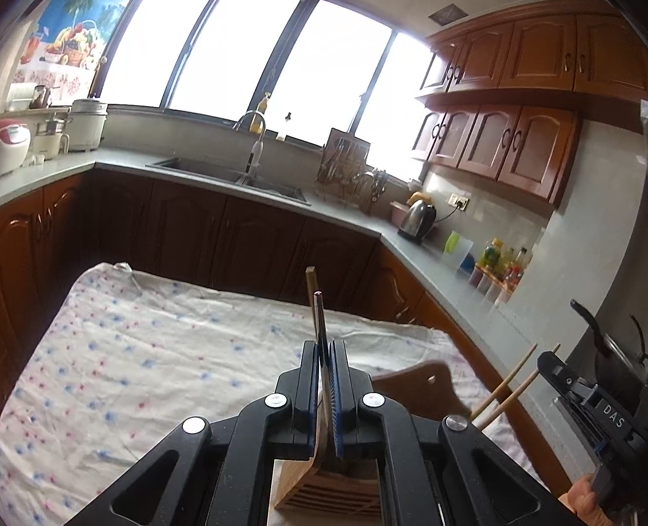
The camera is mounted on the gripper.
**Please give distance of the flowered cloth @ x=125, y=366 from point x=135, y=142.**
174.6 centimetres.

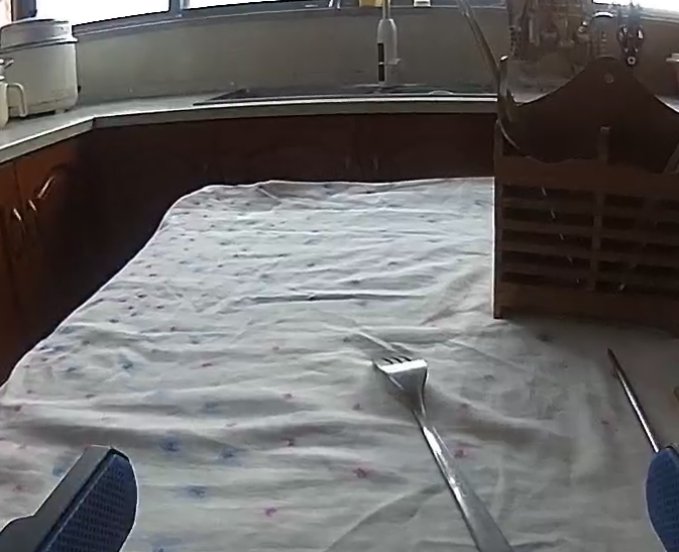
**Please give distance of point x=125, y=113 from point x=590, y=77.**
146.0 centimetres.

